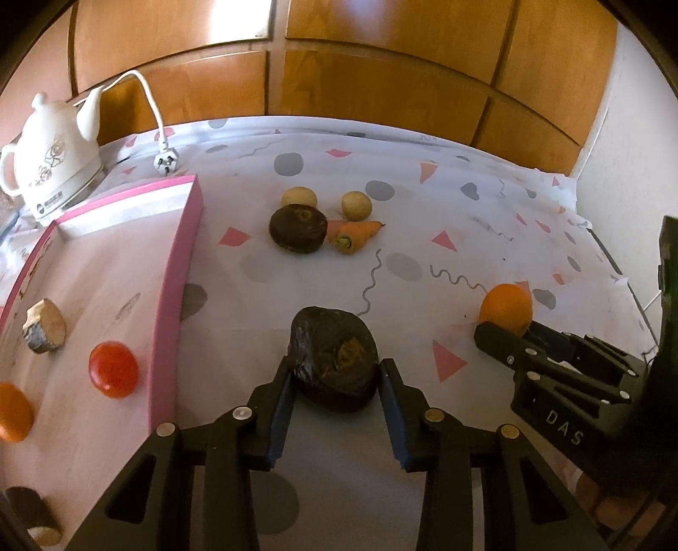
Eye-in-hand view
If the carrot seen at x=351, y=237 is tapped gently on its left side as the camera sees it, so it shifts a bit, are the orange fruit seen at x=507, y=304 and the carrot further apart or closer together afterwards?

Closer together

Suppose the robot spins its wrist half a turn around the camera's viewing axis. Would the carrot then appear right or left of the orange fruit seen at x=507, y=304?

Right

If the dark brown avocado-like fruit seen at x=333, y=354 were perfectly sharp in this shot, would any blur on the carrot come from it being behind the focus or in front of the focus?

Behind the focus

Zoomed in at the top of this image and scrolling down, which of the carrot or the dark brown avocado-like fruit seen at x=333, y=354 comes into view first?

The carrot

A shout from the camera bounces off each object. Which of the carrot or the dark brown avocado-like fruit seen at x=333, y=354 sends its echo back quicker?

The dark brown avocado-like fruit

